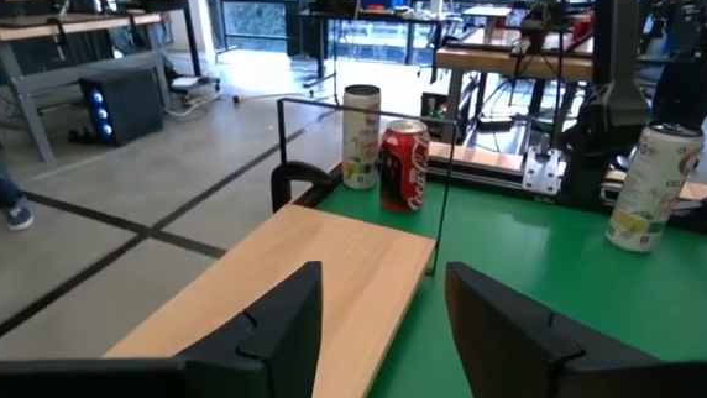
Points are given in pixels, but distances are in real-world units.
How far does pixel (226, 224) sit from pixel (324, 157)? A rough figure will do.
=> About 1.0 m.
I'm wondering how far pixel (286, 90) is from pixel (293, 51). A rough figure will do.
=> About 0.9 m.
Work out whether pixel (226, 224) or pixel (293, 51) is the more distant one.
=> Pixel (293, 51).
